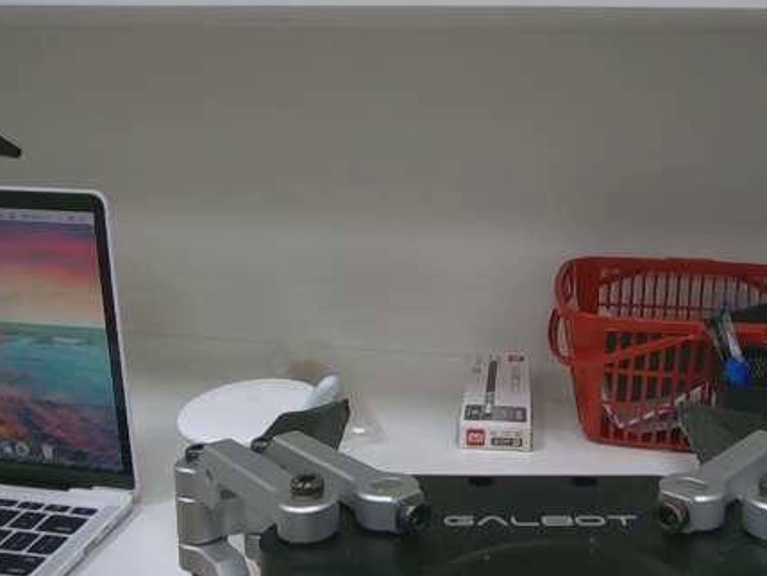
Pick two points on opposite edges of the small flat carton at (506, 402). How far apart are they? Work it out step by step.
Actual span ≈ 5.8 cm
Endpoints: (462, 402), (531, 402)
Span in pixels = 531 - 462 = 69 px
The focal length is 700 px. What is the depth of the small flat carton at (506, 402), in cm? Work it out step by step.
Depth = focal length · actual span / span in pixels = 700 · 5.8 / 69 = 58.8 cm
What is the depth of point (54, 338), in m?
0.447
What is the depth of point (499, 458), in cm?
53.9
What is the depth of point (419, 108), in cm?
67.3
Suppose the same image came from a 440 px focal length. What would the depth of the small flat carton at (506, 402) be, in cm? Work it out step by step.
Depth = focal length · actual span / span in pixels = 440 · 5.8 / 69 = 37.0 cm
